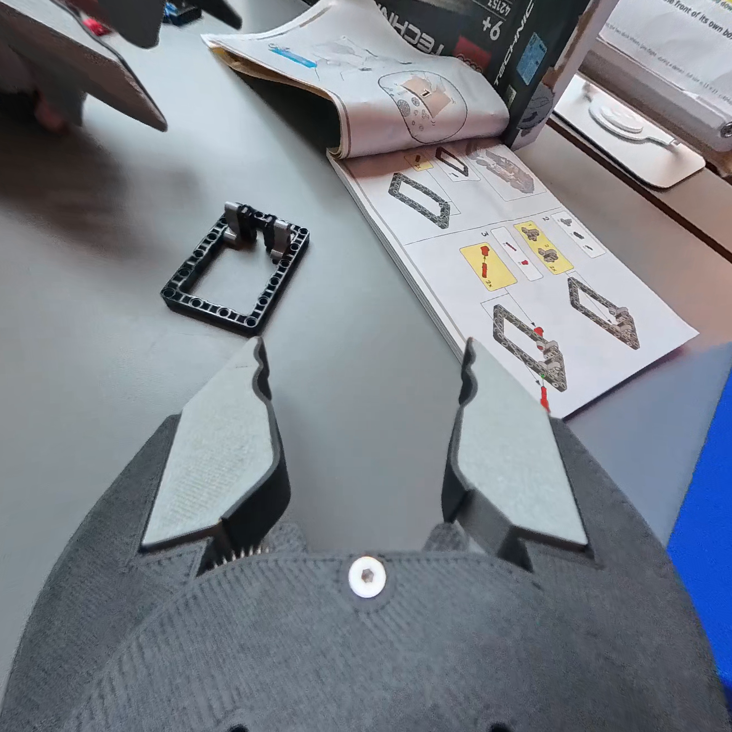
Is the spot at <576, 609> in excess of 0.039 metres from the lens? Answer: yes
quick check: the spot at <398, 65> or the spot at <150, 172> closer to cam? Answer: spot at <150, 172>
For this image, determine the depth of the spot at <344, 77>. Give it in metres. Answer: 0.257
